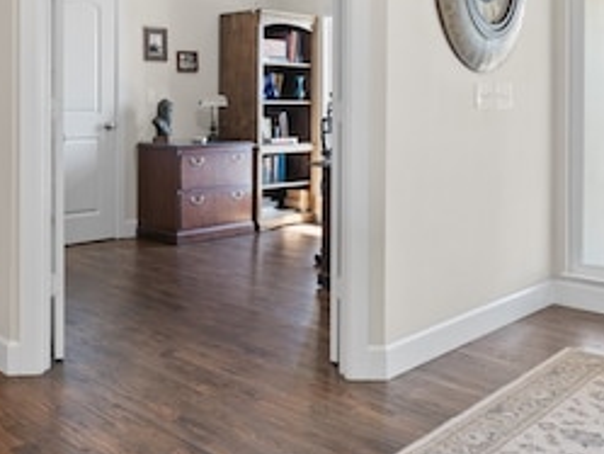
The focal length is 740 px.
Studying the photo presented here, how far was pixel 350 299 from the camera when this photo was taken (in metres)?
3.17

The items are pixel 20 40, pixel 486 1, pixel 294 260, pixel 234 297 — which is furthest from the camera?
pixel 294 260

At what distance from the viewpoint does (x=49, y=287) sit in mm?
3121

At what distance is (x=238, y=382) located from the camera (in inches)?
122

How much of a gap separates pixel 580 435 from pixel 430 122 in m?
1.36

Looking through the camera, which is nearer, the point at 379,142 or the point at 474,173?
the point at 379,142

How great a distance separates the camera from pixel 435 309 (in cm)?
349

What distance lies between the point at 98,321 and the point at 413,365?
5.38ft

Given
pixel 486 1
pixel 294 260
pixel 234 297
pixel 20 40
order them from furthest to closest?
pixel 294 260
pixel 234 297
pixel 486 1
pixel 20 40

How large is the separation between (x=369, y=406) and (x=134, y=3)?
4.48m

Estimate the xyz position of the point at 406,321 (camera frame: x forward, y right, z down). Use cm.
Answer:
(330, 44, 39)

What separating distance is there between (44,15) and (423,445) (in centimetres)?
218

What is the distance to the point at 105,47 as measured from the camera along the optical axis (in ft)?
19.7

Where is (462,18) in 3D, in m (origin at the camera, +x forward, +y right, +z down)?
(3.42, 0.73, -0.97)

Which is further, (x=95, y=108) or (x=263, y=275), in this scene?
(x=95, y=108)

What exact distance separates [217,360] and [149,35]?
3842 mm

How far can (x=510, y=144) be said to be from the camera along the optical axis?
3.96 m

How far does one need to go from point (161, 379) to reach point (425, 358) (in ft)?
3.82

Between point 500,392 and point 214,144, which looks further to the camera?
point 214,144

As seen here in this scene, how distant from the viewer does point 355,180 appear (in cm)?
311

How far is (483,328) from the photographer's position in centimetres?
383

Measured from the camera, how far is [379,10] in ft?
9.80

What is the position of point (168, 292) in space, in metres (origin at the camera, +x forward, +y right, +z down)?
(4.52, -0.82, 0.39)
